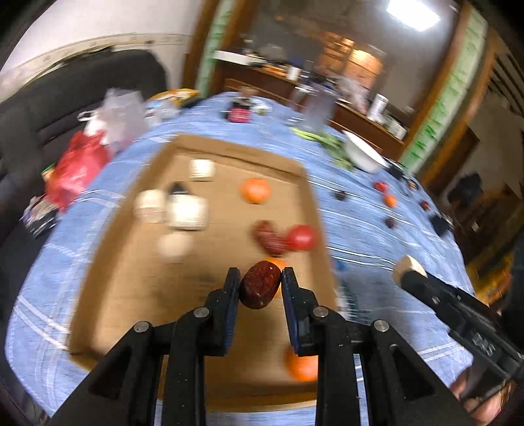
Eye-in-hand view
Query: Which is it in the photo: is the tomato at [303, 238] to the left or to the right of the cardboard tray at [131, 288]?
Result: right
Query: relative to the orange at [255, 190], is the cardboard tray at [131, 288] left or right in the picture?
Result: left
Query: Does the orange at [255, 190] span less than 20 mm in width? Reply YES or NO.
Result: NO.
